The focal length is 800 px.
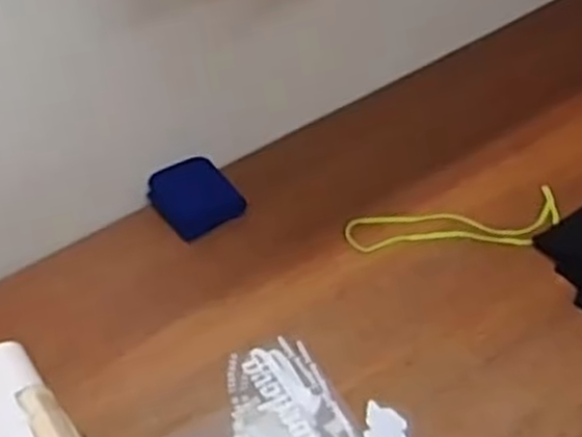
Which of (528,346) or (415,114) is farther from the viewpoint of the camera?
(415,114)

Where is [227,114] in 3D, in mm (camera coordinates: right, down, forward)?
(-99, -160, 1239)

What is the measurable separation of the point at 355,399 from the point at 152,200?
44.1cm

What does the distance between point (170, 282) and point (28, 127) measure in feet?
0.94

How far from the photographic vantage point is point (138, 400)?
3.246 ft

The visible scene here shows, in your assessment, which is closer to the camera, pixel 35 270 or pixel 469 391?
pixel 469 391

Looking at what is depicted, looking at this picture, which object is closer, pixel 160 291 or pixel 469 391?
pixel 469 391

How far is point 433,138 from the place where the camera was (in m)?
1.29

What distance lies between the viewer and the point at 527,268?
3.581 feet

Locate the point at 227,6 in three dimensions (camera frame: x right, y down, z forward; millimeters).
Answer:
(-94, -309, 1172)

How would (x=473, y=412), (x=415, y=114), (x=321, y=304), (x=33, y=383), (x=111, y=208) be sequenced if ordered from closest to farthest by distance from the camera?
1. (x=33, y=383)
2. (x=473, y=412)
3. (x=321, y=304)
4. (x=111, y=208)
5. (x=415, y=114)

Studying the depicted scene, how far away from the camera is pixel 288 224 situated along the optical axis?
1175 mm

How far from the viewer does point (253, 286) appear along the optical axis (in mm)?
1102

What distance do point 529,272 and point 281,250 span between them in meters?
0.34

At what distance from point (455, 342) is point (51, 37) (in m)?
0.66

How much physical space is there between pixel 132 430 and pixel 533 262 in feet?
1.88

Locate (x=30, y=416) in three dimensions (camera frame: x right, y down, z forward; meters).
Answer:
(-0.254, 0.193, 0.778)

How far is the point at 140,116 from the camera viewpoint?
1.17m

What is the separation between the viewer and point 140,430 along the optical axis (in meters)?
0.95

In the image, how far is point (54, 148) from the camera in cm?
111.6

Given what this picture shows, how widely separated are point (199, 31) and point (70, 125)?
0.23m

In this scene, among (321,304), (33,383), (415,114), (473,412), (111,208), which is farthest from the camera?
(415,114)

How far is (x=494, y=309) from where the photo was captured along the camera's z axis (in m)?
1.06
